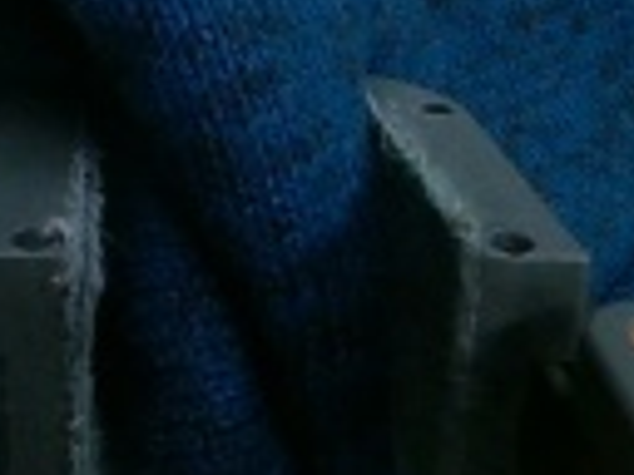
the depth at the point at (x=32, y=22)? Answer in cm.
It's 10 cm away.
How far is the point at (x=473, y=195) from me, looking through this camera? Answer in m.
0.08 m or so.
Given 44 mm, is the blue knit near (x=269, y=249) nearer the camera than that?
No
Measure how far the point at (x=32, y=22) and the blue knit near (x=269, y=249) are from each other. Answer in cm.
Estimated: 3 cm.
